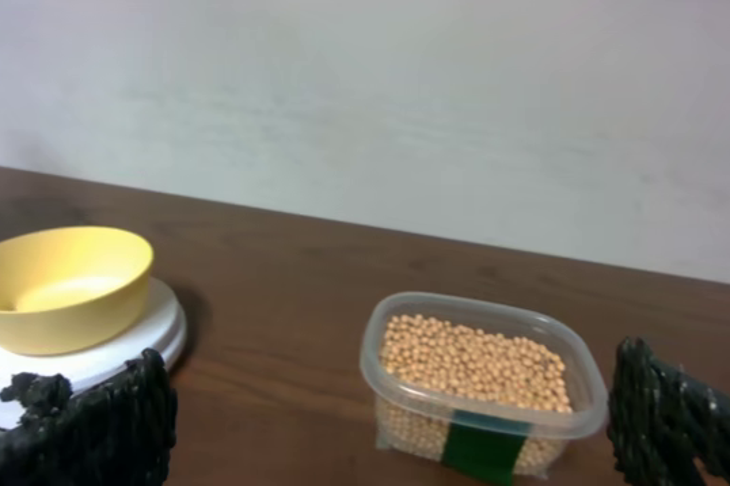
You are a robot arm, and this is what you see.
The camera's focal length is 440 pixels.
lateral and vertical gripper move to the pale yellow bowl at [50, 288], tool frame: 27 centimeters left and 11 centimeters down
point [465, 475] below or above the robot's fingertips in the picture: below
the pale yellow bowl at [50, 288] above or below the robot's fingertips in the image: above
